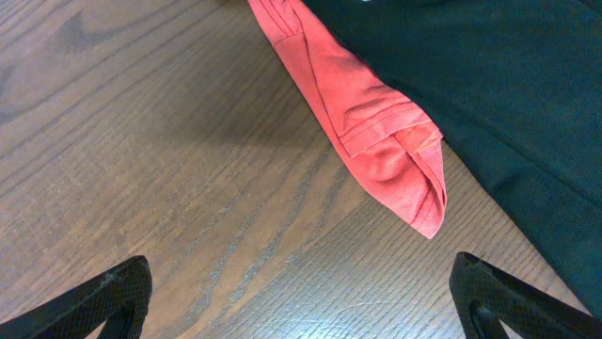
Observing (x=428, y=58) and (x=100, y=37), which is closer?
(x=428, y=58)

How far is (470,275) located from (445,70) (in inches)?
7.21

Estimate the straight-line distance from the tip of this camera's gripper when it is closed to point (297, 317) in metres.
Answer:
0.146

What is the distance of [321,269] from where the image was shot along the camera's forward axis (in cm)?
22.4

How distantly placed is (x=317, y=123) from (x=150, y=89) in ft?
0.470

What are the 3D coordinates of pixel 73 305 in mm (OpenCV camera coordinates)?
(-48, 30, 65)

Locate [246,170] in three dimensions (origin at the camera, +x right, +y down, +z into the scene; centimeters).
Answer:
(-4.0, 0.2, 23.9)

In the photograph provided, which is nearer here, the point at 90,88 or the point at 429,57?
the point at 429,57

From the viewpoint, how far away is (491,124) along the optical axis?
22.0 centimetres

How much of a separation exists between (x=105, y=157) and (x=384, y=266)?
0.236 metres

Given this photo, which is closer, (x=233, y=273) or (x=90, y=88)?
(x=233, y=273)

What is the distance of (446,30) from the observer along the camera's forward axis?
0.231 meters

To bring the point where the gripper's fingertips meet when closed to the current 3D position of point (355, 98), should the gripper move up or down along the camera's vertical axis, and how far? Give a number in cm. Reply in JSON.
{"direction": "up", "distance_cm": 8.6}

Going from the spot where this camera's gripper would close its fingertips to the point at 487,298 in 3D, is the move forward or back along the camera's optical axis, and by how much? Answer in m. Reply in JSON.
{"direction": "back", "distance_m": 0.018}

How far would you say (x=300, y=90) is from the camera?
0.240 metres

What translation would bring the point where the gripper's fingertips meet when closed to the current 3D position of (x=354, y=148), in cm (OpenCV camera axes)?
(4.1, -4.9, 12.7)

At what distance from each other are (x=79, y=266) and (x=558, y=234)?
1.171 ft

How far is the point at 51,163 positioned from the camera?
0.825ft

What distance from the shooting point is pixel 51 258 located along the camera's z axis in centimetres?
24.1

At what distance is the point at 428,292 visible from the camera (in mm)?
217

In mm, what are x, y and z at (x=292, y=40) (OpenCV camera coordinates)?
(-5, -101, 241)

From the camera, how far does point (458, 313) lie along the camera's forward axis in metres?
0.092

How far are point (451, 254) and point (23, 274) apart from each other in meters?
0.331

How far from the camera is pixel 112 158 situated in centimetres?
24.8
